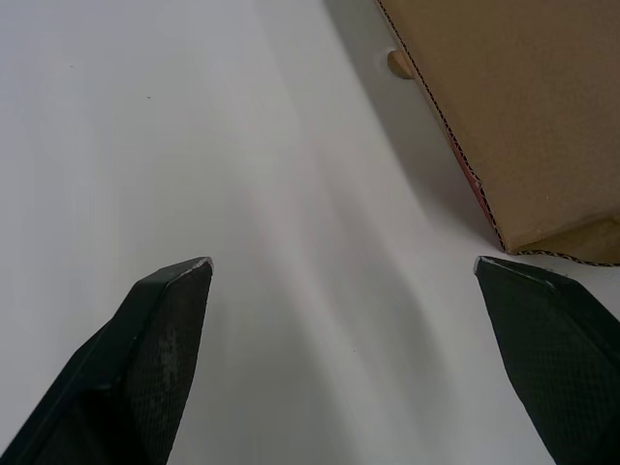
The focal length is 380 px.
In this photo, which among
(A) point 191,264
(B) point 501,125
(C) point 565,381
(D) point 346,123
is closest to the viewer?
(C) point 565,381

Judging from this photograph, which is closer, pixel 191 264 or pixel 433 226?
pixel 191 264

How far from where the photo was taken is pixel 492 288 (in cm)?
9.3

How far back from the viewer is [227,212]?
0.479 feet

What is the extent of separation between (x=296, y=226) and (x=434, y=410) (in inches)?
3.07

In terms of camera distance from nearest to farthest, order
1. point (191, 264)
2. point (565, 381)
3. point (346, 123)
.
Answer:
point (565, 381) < point (191, 264) < point (346, 123)

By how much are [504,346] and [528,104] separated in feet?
0.268

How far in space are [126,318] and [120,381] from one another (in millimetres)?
13

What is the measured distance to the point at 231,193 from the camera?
5.87 inches

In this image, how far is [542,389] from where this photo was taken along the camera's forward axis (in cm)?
7.3

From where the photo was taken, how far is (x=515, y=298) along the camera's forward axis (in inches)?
3.23

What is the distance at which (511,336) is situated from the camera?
8.5cm

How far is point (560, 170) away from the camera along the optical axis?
11.5 cm

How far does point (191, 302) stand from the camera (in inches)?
3.31

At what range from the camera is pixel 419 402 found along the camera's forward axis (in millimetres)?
123

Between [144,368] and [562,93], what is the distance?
14.3cm

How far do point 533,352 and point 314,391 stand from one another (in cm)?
7.1

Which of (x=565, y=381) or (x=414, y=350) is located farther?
(x=414, y=350)

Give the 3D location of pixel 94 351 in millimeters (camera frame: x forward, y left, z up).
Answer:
(61, 35, -19)

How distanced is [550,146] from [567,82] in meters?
0.026

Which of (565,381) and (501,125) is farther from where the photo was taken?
(501,125)

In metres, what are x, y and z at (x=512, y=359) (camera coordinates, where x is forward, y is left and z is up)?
(0.084, -0.045, -0.028)

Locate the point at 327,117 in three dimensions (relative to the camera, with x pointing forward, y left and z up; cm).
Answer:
(16.2, -0.7, 4.9)
